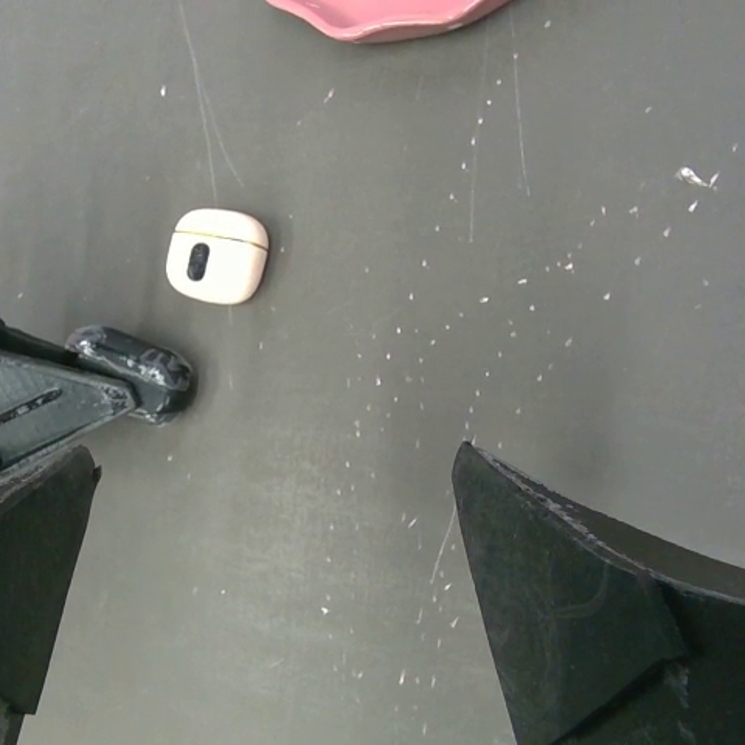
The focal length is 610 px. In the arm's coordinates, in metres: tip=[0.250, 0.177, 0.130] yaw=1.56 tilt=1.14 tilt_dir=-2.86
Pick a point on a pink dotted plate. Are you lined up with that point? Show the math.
Pink dotted plate: at (370, 24)
Where the gripper would land, going straight down: (427, 472)
Gap right in the picture ≈ -0.006 m
Gap up in the picture ≈ 0.189 m
Picture right, in the arm's axes = (cos(yaw), sin(yaw)) = (cos(1.56), sin(1.56)) = (0.011, 1.000)
Picture up, in the arm's axes = (-sin(yaw), cos(yaw)) = (-1.000, 0.011)
Move = gap right × picture right + gap up × picture up = -0.006 × (0.011, 1.000) + 0.189 × (-1.000, 0.011) = (-0.189, -0.004) m
Goal = tip + move = (0.250, 0.177) + (-0.189, -0.004) = (0.061, 0.173) m
Length of the move = √((-0.189)² + (-0.004)²) = 0.189 m
Lined up (within 0.02 m)? 0.189 ≥ 0.02, so no
